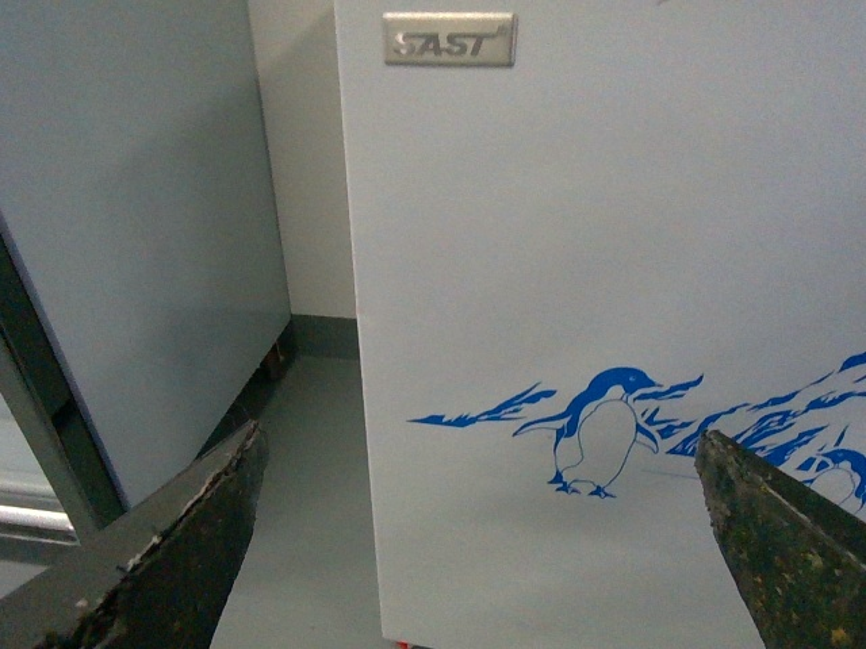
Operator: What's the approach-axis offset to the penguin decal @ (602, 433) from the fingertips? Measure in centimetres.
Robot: 23.1
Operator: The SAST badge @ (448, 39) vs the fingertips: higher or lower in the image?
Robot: higher
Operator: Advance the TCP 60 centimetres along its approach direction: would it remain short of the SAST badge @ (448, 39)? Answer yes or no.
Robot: no
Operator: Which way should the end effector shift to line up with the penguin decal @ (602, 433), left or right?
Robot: right
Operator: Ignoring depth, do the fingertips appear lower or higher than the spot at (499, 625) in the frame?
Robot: higher
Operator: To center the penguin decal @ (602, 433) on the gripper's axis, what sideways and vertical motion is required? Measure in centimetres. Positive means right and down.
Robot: [11.8, 19.6]
